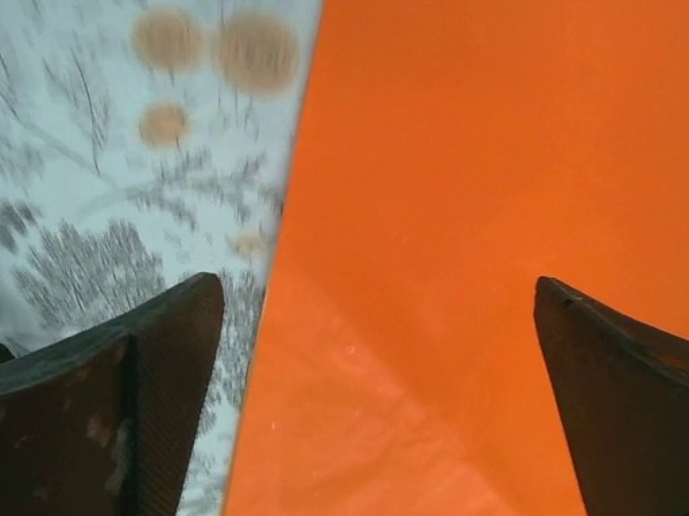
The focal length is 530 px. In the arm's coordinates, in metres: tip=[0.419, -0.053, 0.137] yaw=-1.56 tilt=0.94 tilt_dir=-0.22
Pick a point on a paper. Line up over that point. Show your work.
Paper: pixel (526, 165)
Spot straight below the gripper: (307, 264)
Gap right in the picture ≈ 0.122 m
Gap up in the picture ≈ 0.054 m
Picture right, in the arm's axes = (cos(yaw), sin(yaw)) = (cos(-1.56), sin(-1.56)) = (0.011, -1.000)
Picture up, in the arm's axes = (-sin(yaw), cos(yaw)) = (1.000, 0.011)
Move = gap right * picture right + gap up * picture up = 0.122 * (0.011, -1.000) + 0.054 * (1.000, 0.011) = (0.055, -0.121) m
Target = tip + move = (0.419, -0.053) + (0.055, -0.121) = (0.474, -0.174) m
Length of the move = sqrt(0.055^2 + (-0.121)^2) = 0.133 m
Lined up before moving (within 0.02 m)? 0.133 >= 0.02, so no
